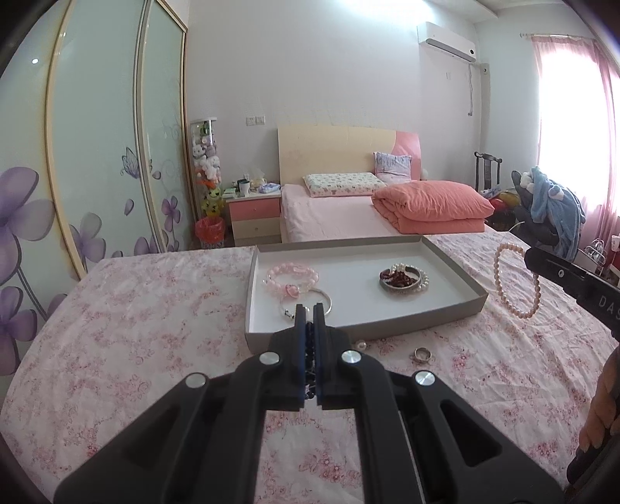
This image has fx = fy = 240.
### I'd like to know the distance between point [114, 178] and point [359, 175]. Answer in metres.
roughly 1.90 metres

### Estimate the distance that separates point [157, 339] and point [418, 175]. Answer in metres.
roughly 2.56 metres

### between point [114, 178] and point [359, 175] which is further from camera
point [359, 175]

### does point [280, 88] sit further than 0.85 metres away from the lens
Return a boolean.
true

